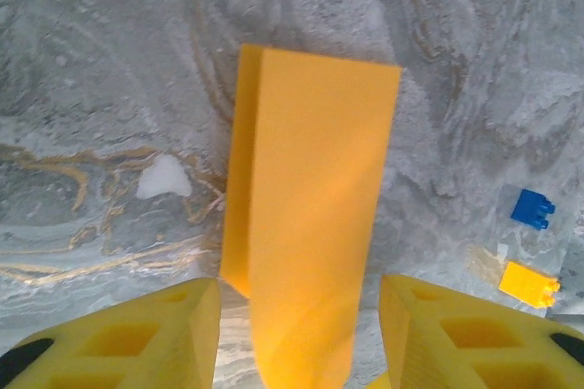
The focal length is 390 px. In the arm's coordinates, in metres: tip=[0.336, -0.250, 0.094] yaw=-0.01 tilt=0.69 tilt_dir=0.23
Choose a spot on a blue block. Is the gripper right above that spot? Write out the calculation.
Blue block: pixel (532, 209)
Spot straight below the gripper: (169, 194)
Error right in the image: about 0.336 m
Error up in the image: about -0.102 m
Image right, in the arm's axes = (cos(yaw), sin(yaw)) = (cos(-0.01), sin(-0.01)) = (1.000, -0.010)
Image up, in the arm's axes = (-sin(yaw), cos(yaw)) = (0.010, 1.000)
Move = error right * image right + error up * image up = 0.336 * (1.000, -0.010) + (-0.102) * (0.010, 1.000) = (0.335, -0.105) m
Goal = tip + move = (0.336, -0.250) + (0.335, -0.105) = (0.671, -0.355) m
Length of the move = sqrt(0.335^2 + (-0.105)^2) = 0.351 m
Lined up (within 0.02 m)? 0.351 >= 0.02, so no
